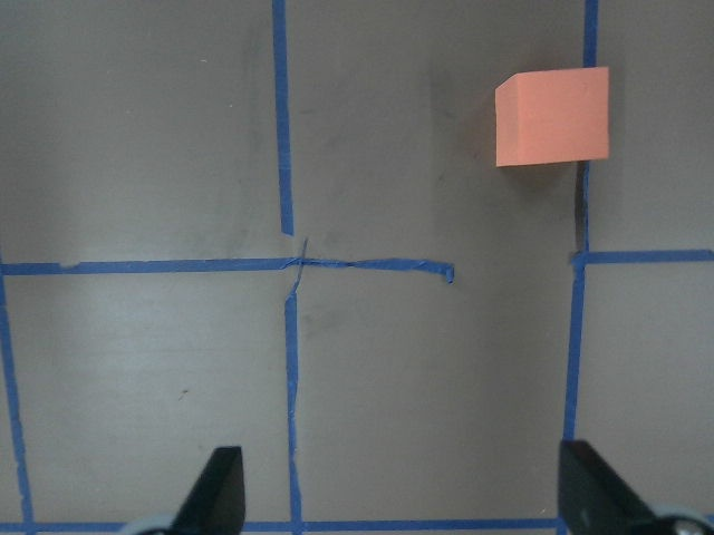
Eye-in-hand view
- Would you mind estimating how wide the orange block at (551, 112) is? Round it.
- Around 3 inches, I'd say.
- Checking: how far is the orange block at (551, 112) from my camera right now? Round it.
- 14 inches from the camera.
